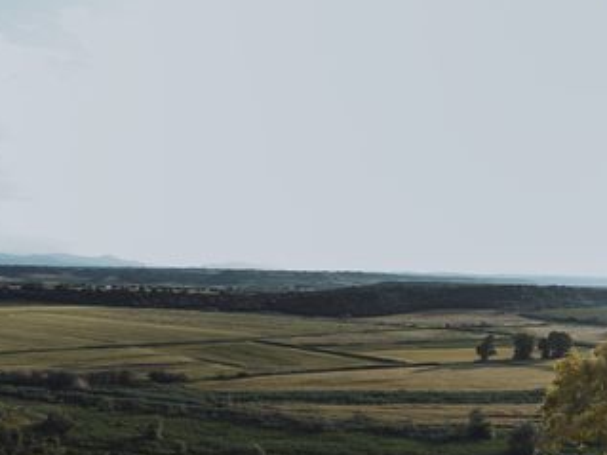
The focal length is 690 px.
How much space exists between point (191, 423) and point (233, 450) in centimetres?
663

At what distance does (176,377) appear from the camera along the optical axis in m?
62.9

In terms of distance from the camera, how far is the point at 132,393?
5814 cm

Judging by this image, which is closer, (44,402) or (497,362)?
(44,402)

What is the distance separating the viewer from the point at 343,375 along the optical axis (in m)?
64.9

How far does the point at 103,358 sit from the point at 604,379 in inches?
2409

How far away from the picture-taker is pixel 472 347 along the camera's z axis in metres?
80.7

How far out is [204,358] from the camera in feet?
231

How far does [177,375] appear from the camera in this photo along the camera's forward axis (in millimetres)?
63443

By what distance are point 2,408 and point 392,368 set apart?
122 feet

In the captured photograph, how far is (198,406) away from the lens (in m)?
54.7

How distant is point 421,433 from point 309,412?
29.1ft

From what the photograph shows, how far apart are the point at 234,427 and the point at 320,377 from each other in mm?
15284

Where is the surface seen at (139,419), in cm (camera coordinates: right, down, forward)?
(-1286, 1510, 5140)

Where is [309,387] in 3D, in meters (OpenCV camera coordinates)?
(0.40, 14.30, 60.58)

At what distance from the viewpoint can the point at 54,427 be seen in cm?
4772

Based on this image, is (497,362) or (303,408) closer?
(303,408)

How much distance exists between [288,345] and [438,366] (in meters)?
17.9

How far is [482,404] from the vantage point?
57215 mm

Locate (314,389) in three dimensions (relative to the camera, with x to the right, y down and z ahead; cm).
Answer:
(90, 1432, 6001)
